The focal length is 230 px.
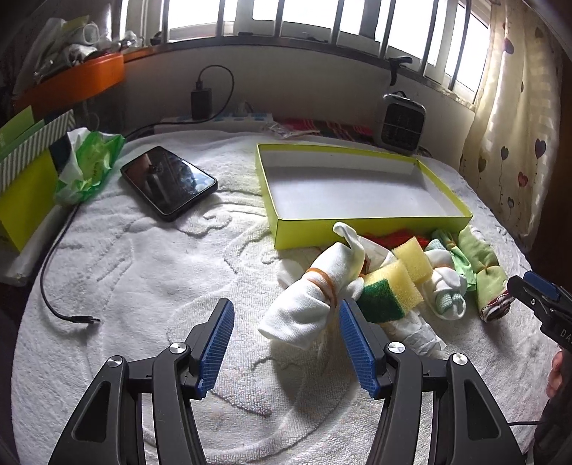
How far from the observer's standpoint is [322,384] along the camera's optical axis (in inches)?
4.89

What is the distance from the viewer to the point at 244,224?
22.0 cm

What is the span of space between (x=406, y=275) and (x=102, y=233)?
11.28 inches

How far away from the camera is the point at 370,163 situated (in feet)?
1.072

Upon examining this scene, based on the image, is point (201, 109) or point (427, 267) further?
point (201, 109)

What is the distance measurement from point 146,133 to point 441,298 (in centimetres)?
55.6

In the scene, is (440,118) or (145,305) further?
(440,118)

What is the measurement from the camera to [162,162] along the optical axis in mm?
267

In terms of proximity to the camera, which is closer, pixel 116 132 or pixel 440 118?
pixel 116 132

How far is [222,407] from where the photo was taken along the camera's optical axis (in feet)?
0.348

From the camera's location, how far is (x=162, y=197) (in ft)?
0.735

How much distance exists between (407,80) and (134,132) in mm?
710

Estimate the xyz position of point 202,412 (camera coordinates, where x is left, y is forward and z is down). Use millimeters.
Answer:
(52, 101, 109)

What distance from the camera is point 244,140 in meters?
0.356

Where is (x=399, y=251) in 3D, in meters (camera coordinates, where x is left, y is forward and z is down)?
(-0.096, 0.175, 0.015)

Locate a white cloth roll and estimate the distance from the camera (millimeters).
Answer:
(307,301), 126 millimeters

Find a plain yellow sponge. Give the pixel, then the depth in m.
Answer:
[414, 254], 0.168 m

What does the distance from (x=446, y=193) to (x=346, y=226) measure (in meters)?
0.251

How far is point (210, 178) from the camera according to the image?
0.249m
